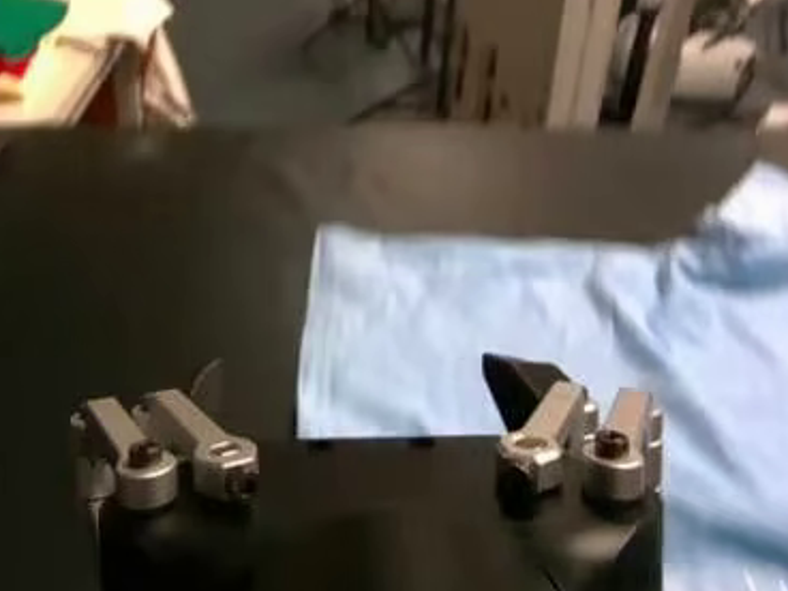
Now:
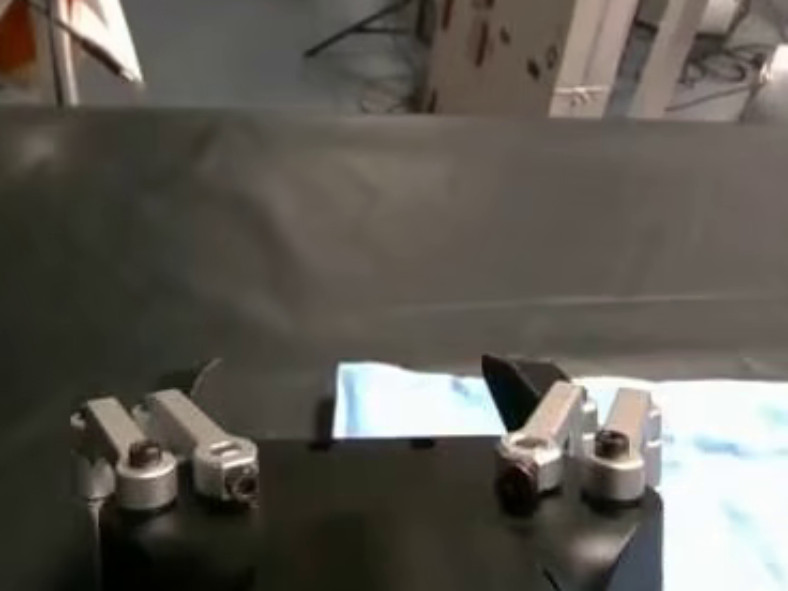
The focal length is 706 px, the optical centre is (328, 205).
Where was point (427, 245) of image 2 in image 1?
[386, 190]
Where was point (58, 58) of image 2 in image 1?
[133, 121]
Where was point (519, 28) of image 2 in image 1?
[514, 93]
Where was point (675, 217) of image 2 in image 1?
[553, 177]
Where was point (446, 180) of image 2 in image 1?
[403, 159]
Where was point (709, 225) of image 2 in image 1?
[574, 181]
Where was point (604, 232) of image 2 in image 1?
[502, 184]
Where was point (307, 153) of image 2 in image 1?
[314, 146]
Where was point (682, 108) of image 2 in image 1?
hidden
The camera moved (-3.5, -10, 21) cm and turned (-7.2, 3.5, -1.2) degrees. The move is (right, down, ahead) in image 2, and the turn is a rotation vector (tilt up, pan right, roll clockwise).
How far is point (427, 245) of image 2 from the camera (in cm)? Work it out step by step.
Match in image 1: (386, 190)
Lens distortion: small
Corrected for the turn = (386, 190) rotated by (7.2, -3.5, 1.2) degrees = (344, 101)
Shift in y = 101 − 245 = -144 px
Pixels from centre = 101 − 205 = -104 px
Depth = (focal length × move down − pixels from centre × move ahead) ÷ shift = (706 × (-10) − (-104) × 21) ÷ (-144) = (-7060 − (-2184)) ÷ (-144) = -4876 ÷ (-144) = 33.9 cm
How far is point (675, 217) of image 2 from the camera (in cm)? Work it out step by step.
Match in image 1: (553, 177)
Lens distortion: small
Corrected for the turn = (553, 177) rotated by (7.2, -3.5, 1.2) degrees = (510, 93)
Shift in x = 510 − 675 = -165 px
Pixels from centre = 510 − 328 = 182 px
Depth = (focal length × move right − pixels from centre × move ahead) ÷ shift = (706 × (-3.5) − 182 × 21) ÷ (-165) = (-2471 − 3822) ÷ (-165) = -6293 ÷ (-165) = 38.1 cm
